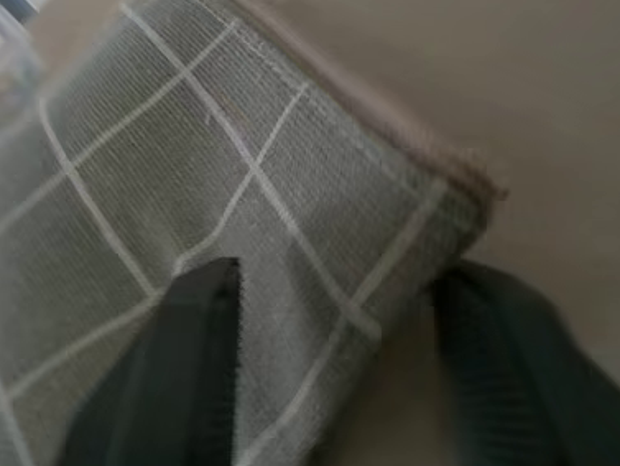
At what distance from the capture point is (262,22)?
14.3cm

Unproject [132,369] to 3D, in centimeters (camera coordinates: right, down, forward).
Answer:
(-1.9, 1.5, 7.0)

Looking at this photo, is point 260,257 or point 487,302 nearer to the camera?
point 487,302

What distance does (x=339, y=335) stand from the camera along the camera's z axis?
3.85 inches

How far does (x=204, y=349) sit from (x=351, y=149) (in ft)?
0.159

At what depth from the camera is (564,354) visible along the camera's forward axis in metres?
0.074

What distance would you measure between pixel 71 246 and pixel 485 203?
0.316 feet

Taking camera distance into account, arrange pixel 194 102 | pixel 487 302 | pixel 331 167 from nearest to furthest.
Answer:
pixel 487 302, pixel 331 167, pixel 194 102

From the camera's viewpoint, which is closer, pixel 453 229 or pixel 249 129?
pixel 453 229

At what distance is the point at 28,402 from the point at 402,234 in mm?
83

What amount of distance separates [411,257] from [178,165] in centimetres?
7.0

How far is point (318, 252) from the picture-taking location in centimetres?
10.5

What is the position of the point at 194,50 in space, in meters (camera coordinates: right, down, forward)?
(-0.028, -0.044, 0.155)

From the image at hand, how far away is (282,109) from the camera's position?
0.128 m

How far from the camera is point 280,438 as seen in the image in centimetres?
10.0

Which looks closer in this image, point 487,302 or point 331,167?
point 487,302

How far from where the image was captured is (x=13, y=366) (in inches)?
5.25

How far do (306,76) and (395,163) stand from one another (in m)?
0.037

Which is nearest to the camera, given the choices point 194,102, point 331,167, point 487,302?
point 487,302

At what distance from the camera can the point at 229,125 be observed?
14.0cm

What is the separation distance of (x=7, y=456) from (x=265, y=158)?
7.6 centimetres

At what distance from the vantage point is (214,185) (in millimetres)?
136

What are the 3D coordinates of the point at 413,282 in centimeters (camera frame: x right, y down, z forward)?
(1.5, 0.7, 9.5)
